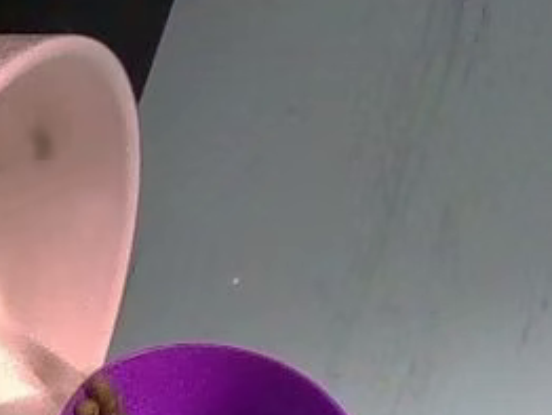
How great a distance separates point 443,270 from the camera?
28.28 inches

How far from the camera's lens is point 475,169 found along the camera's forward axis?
73.3 cm

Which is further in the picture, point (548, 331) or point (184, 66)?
point (184, 66)

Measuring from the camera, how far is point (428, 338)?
709mm

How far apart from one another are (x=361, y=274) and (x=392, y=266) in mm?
27

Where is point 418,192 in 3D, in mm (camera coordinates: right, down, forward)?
(117, -13, 731)

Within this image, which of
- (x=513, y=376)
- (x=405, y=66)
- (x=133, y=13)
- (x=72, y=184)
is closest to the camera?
(x=72, y=184)

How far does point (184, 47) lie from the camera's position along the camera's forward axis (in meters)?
0.767

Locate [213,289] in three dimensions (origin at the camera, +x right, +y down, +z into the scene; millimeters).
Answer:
(-55, 71, 724)

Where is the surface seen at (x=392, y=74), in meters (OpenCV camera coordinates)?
(0.100, -0.117, 0.752)

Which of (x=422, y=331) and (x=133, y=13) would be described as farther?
(x=422, y=331)

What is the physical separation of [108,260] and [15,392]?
0.043 m

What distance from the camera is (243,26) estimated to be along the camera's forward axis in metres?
0.768

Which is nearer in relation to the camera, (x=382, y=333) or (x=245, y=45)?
(x=382, y=333)

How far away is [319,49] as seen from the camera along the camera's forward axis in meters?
0.759

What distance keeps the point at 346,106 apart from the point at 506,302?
21.0cm

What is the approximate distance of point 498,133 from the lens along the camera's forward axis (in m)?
0.738

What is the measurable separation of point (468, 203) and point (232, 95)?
8.77 inches

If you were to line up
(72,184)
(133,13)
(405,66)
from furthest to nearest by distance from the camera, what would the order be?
(405,66) > (133,13) > (72,184)

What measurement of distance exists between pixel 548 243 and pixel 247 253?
24.6cm

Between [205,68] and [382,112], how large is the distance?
0.163 m

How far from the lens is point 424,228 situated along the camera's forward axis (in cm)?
72.6

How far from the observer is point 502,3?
760 mm
